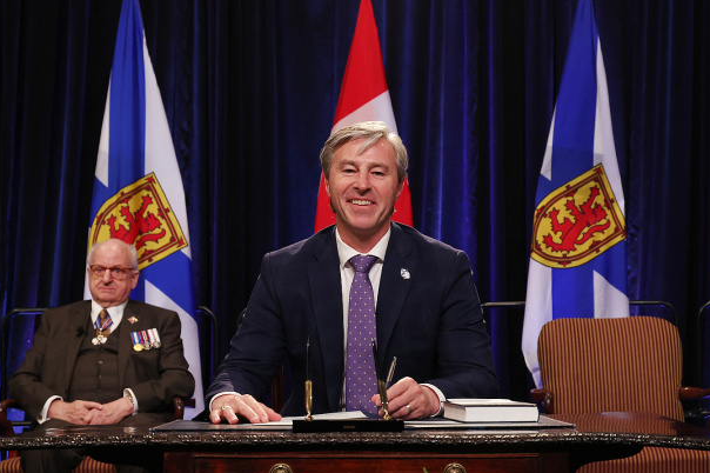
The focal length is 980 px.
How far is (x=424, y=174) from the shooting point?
4949 mm

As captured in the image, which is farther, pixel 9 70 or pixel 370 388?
pixel 9 70

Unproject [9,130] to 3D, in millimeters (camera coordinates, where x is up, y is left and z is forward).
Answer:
(525, 1705, 4793)

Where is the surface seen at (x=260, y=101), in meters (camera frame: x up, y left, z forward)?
(0.68, 0.48, 4.99)

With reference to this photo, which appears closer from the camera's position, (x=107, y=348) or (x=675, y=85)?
(x=107, y=348)

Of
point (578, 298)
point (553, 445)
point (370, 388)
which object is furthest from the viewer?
point (578, 298)

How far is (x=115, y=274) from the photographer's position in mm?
3820

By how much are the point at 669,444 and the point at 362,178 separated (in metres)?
0.97

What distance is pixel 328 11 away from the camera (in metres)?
5.13

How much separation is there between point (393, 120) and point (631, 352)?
1.52 m

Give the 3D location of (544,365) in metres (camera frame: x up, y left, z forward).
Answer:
(-0.54, -0.79, 4.09)

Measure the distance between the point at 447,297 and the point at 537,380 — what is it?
2.23 metres

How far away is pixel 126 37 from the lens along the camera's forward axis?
15.4 feet

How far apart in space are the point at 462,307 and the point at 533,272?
2.26 m

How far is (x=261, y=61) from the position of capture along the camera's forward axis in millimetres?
5019

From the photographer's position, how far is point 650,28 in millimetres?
5055

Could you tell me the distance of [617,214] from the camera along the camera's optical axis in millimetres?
4547

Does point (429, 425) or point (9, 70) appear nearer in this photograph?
point (429, 425)

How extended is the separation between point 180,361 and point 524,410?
2295 mm

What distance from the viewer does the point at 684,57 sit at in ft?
16.6

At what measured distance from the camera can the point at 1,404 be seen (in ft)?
12.5

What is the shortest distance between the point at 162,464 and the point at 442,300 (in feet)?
2.95

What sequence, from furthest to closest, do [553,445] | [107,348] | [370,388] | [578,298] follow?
[578,298] → [107,348] → [370,388] → [553,445]
